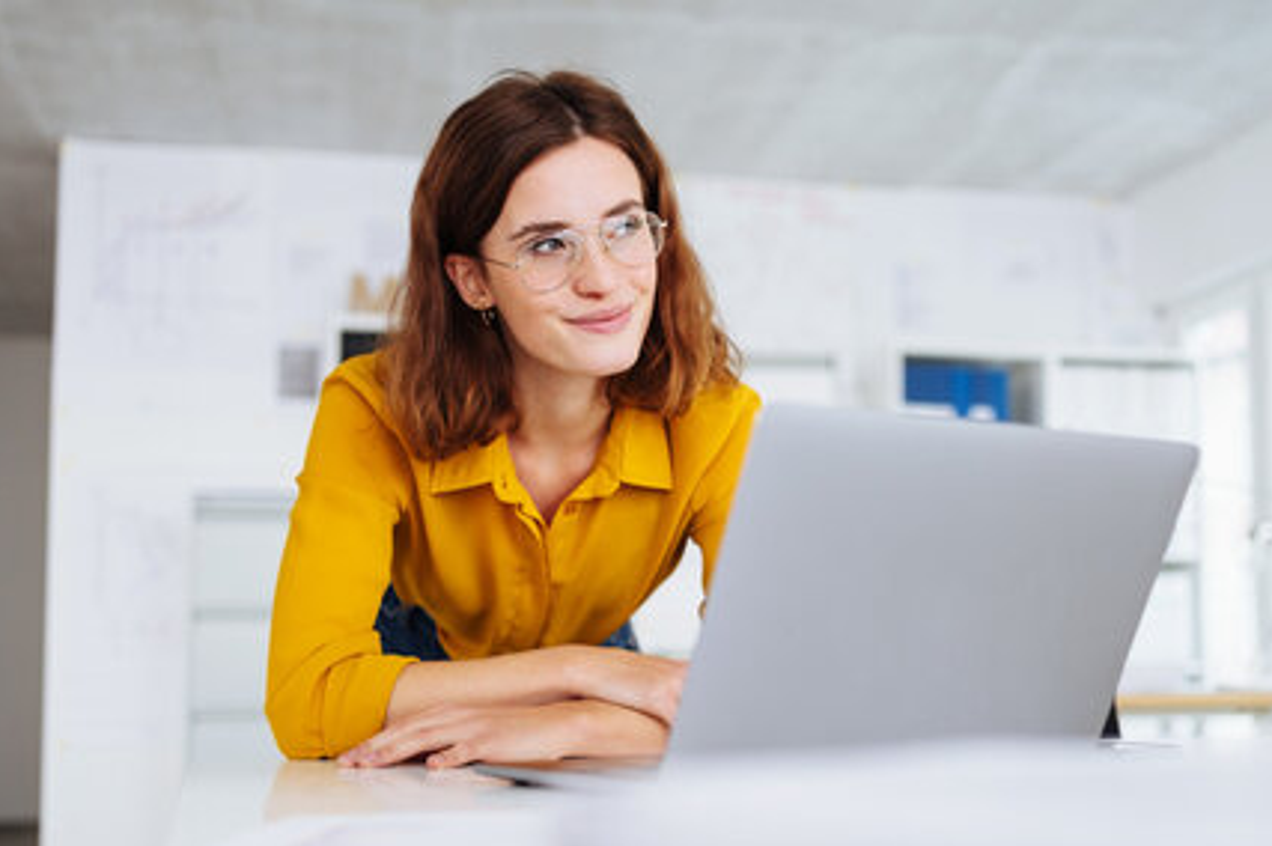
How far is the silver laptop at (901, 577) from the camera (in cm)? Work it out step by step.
Endpoints: (671, 753), (1194, 447)
Actual size ≈ 32.9 cm
Apparent size = √((1194 - 671)² + (753 - 447)²) = 606 px
Focal length ≈ 1380 px
Depth = focal length · actual size / apparent size = 1380 · 32.9 / 606 = 74.9 cm
